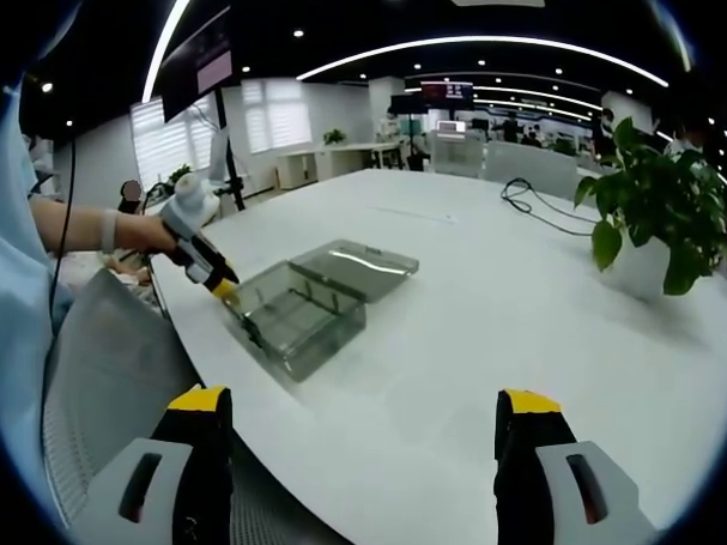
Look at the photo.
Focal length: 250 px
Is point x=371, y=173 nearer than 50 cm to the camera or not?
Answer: no
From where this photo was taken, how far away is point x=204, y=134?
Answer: 346.3 cm
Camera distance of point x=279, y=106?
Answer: 420.9 cm
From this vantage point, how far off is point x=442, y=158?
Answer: 192.4 cm
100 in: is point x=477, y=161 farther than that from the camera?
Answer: no
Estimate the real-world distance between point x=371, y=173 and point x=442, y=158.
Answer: 102.8 cm
